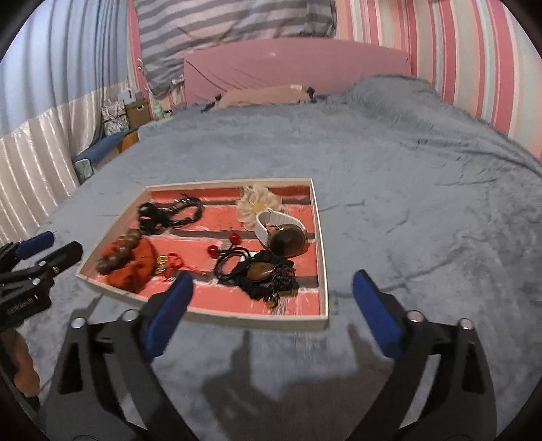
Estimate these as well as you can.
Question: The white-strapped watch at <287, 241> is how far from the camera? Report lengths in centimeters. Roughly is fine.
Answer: 24 cm

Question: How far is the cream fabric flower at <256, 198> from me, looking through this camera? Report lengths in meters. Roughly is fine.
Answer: 0.31 m

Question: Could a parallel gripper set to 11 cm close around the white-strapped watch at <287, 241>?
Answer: yep

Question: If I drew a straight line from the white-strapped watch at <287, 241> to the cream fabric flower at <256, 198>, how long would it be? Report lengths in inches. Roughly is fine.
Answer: 4 in

